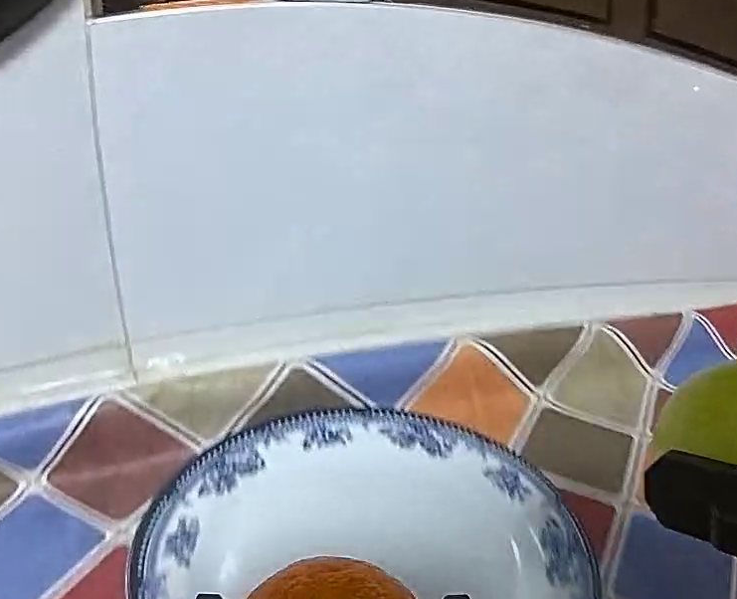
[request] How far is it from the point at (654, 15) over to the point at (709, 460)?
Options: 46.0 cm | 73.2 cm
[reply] 46.0 cm
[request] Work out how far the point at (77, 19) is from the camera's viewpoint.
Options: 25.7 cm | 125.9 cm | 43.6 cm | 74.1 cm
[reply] 25.7 cm
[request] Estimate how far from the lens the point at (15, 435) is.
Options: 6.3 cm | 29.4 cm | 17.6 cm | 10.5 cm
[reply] 29.4 cm
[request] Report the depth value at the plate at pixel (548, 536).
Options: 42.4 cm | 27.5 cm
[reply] 27.5 cm
